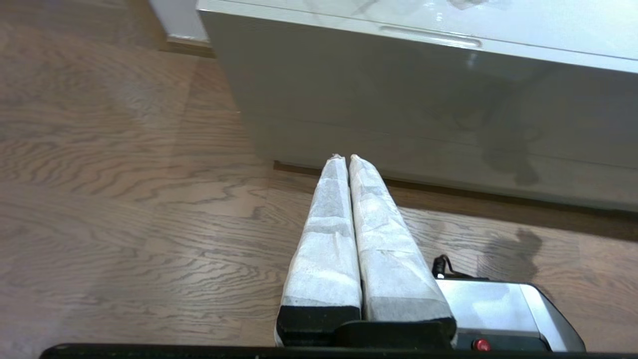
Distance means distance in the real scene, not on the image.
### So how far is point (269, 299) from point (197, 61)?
Approx. 0.774 meters

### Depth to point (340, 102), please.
Approx. 0.537 meters

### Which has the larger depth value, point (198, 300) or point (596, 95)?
Point (198, 300)

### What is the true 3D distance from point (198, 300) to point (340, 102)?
Approx. 0.634 meters

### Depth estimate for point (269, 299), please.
Approx. 0.846 meters

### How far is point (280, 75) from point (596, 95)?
Approx. 0.431 meters

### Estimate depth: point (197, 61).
Approx. 1.051 meters

